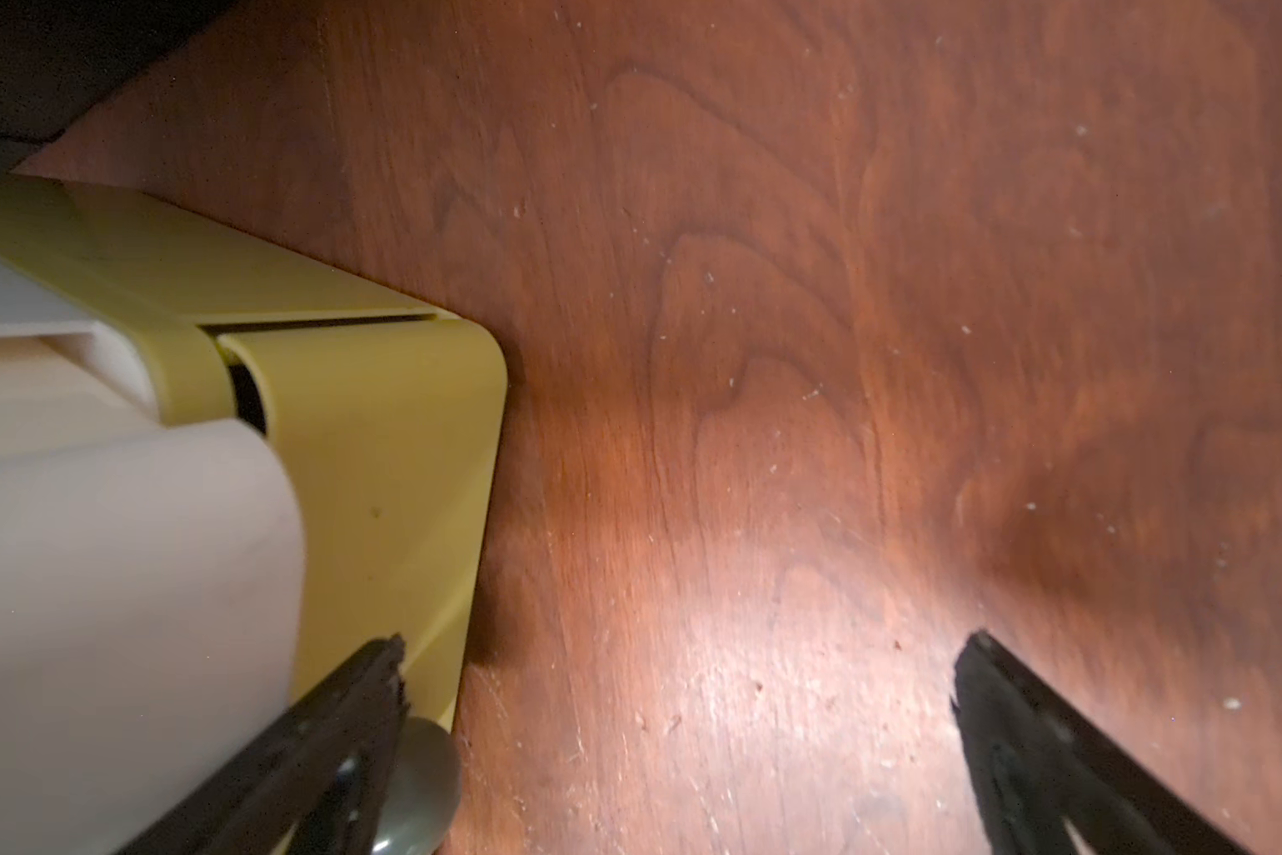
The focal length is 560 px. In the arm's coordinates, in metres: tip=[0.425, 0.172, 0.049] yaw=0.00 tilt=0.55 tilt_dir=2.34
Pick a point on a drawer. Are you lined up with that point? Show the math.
Drawer: pixel (82, 597)
Where the gripper would land: (753, 574)
Error right in the picture ~ -0.054 m
Error up in the picture ~ 0.026 m, after correcting for the viewing angle (in raw pixels, the point is below the landing spot)
Picture right, in the arm's axes = (cos(yaw), sin(yaw)) = (cos(0.00), sin(0.00)) = (1.000, 0.000)
Picture up, in the arm's axes = (-sin(yaw), cos(yaw)) = (0.000, 1.000)
Move = error right * picture right + error up * picture up = -0.054 * (1.000, 0.000) + 0.026 * (0.000, 1.000) = (-0.054, 0.026) m
New position = tip + move = (0.425, 0.172) + (-0.054, 0.026) = (0.371, 0.198) m
Distance to move = sqrt((-0.054)**2 + 0.026**2) = 0.060 m
Lined up (within 0.02 m)? 0.060 >= 0.02, so no
